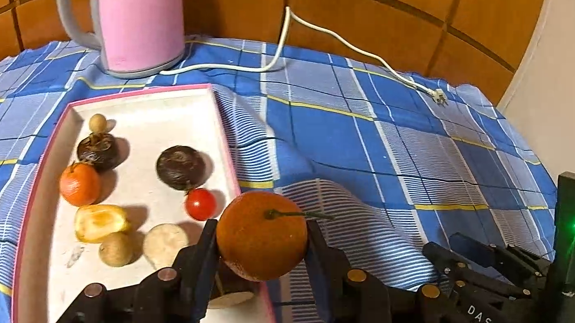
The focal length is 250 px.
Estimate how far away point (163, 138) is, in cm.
25.8
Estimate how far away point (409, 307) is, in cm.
6.1
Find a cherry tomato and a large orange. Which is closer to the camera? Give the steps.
Cherry tomato: pixel (199, 202), depth ≈ 18.6 cm
Large orange: pixel (261, 249), depth ≈ 9.5 cm
Depths: 9.5 < 18.6
Answer: large orange
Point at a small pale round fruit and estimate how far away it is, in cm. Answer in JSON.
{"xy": [117, 250], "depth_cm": 14.7}
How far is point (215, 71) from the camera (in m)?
0.364
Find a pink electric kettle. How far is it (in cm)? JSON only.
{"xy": [137, 38], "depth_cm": 29.7}
